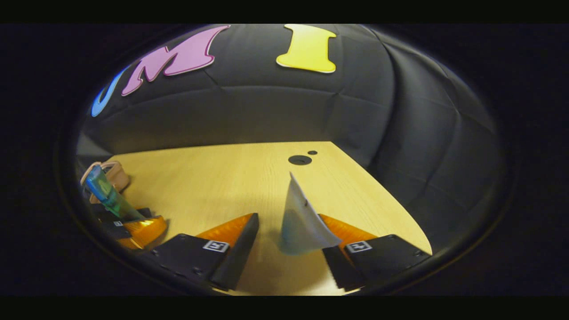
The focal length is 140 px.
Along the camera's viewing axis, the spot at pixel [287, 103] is 34 cm out.
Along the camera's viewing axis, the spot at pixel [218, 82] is 25 cm out.
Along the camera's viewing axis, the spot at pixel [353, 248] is 6 cm out.
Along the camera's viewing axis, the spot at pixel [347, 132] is 44 cm out.
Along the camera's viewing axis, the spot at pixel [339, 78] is 27 cm out.
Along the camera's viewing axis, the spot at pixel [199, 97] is 27 cm out.
